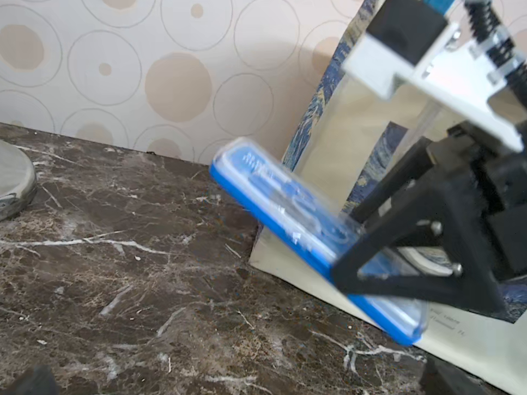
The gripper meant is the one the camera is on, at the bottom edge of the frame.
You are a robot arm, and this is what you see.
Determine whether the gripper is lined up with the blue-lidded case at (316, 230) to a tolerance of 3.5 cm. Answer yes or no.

no

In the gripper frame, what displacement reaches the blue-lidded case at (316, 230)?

right: 4.8 cm / down: 4.2 cm / forward: 12.6 cm

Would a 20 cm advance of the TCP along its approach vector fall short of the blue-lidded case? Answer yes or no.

no

